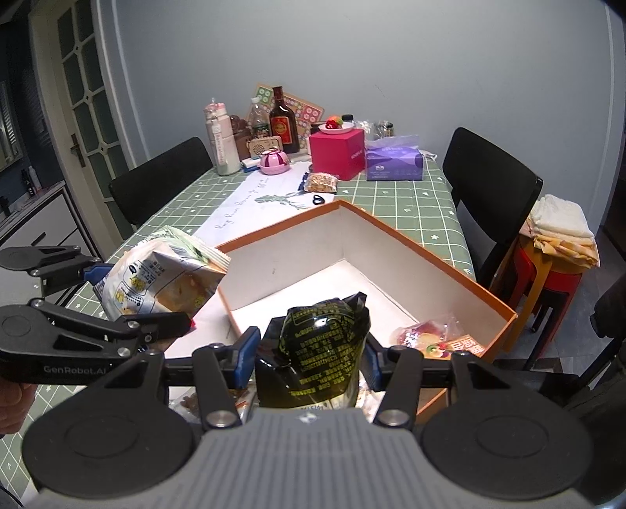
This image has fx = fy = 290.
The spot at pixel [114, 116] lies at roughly 42.8 inches from the camera.
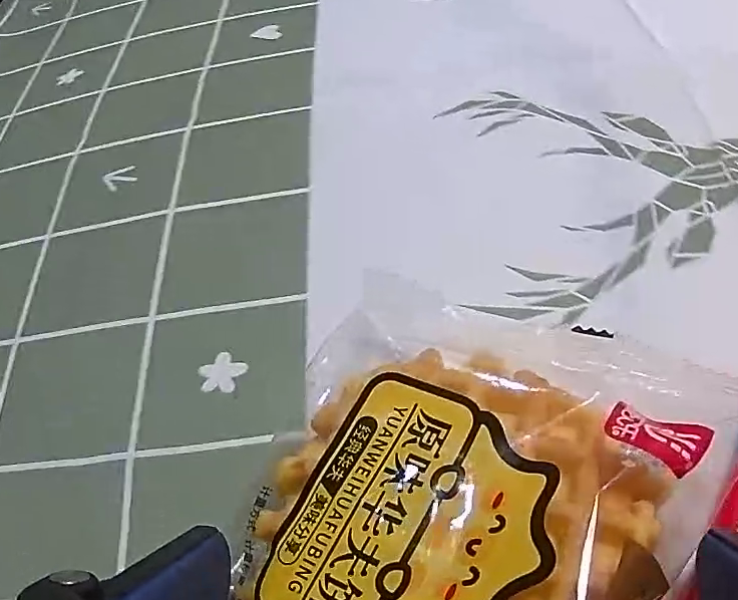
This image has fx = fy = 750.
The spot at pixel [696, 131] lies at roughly 9.7 inches from the camera.
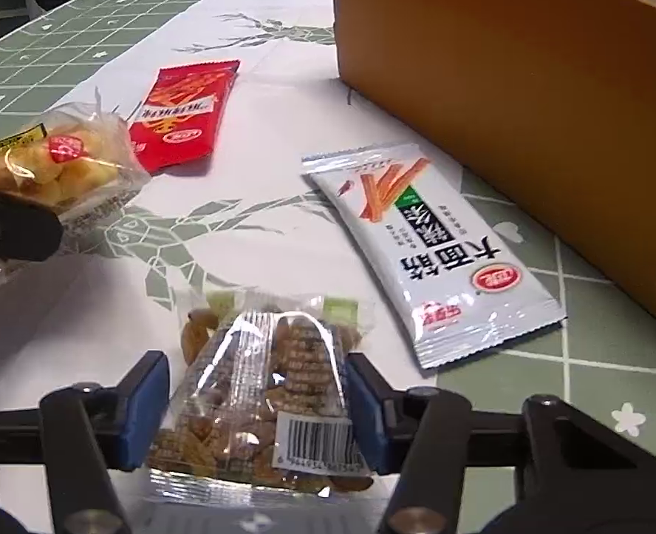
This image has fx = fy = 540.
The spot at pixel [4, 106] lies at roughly 15.0 inches from the camera.
